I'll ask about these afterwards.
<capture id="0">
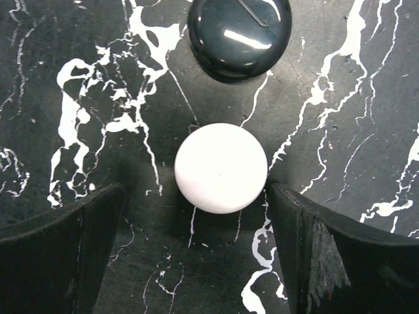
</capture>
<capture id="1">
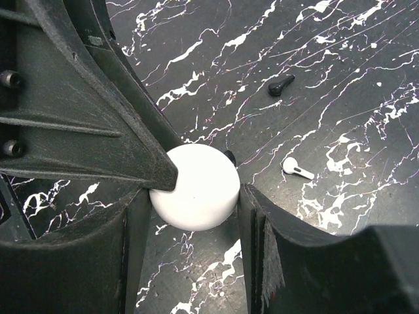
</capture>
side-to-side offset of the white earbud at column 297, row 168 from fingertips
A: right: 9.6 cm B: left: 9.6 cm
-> A
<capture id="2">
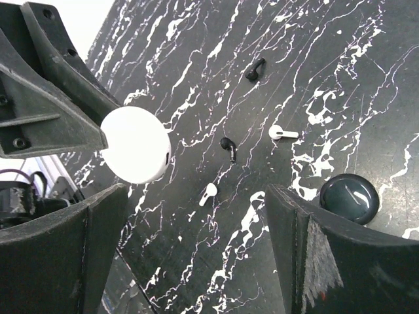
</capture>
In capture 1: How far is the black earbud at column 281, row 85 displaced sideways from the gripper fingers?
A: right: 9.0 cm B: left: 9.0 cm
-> A
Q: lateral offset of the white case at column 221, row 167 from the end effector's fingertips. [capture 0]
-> Right: 1.4 cm.
